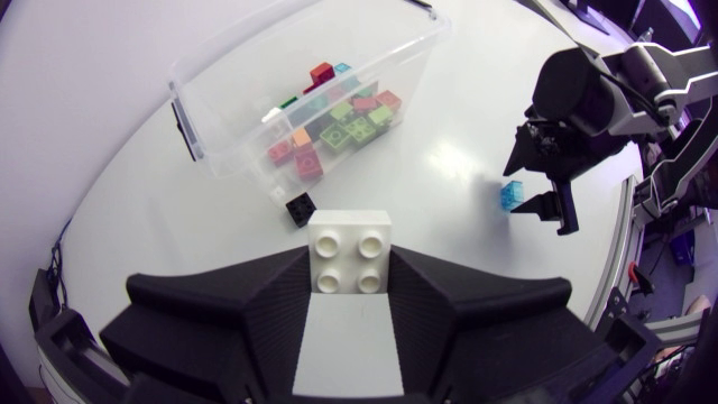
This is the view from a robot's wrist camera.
1. the depth at point (457, 158) in millimetres?
347 millimetres
2. Please tell me the depth of point (475, 83) as seen from the camera. (in millimetres)
410 millimetres
3. I'd like the distance from the camera to point (279, 54). (in millimetres)
310 millimetres
4. Depth order question: does point (340, 208) come after the white duplo brick seen at (350, 249) going away from the camera?
yes
5. I'd like the distance from the camera to point (140, 82). (in millimetres)
368 millimetres
6. Depth reading at point (212, 253) in millimetres?
306 millimetres
7. What is the distance between the camera and point (245, 113) in millimetres?
339 millimetres
